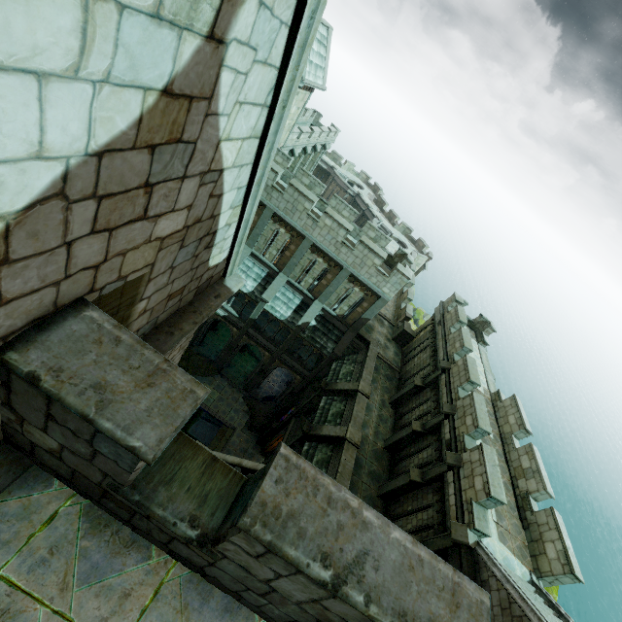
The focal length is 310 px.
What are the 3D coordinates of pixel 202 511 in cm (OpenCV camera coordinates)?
(-98, 182, 282)

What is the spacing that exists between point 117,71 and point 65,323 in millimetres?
1764

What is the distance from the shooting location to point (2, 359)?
2.06 metres

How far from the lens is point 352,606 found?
2.28 m

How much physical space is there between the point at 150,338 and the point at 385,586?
156 inches

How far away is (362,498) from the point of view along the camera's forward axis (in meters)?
14.9

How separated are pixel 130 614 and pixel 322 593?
1.77 m

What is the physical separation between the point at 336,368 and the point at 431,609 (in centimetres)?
1960

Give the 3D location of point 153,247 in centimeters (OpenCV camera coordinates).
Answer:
(-153, -62, 301)

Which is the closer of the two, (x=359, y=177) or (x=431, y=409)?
(x=431, y=409)

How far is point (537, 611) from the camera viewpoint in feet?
27.4

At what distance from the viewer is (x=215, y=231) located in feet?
13.6

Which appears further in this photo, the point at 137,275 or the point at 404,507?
the point at 404,507

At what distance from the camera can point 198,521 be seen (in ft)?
9.07

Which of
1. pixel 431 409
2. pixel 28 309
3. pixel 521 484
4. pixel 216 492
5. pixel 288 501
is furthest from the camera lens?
pixel 431 409

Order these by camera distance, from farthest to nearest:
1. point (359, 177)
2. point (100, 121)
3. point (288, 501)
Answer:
point (359, 177), point (288, 501), point (100, 121)

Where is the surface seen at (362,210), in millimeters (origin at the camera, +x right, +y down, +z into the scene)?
(8080, -15929, 49250)

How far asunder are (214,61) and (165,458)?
3215 mm

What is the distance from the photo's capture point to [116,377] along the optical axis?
232cm

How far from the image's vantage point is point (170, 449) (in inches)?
116

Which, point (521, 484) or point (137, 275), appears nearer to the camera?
point (137, 275)

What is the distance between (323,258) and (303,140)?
45.2 feet

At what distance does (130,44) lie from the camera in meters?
1.49
